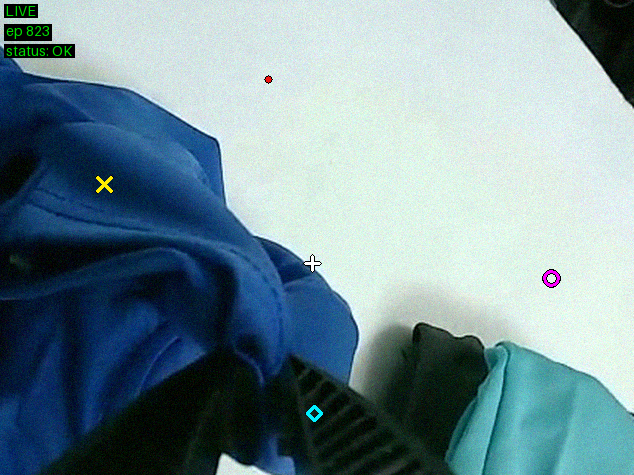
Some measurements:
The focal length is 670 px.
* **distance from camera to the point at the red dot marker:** 11.6in.
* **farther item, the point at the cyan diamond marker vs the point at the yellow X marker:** The point at the yellow X marker.
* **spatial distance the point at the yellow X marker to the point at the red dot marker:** 5.7in.
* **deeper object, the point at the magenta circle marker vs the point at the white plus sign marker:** The point at the magenta circle marker.
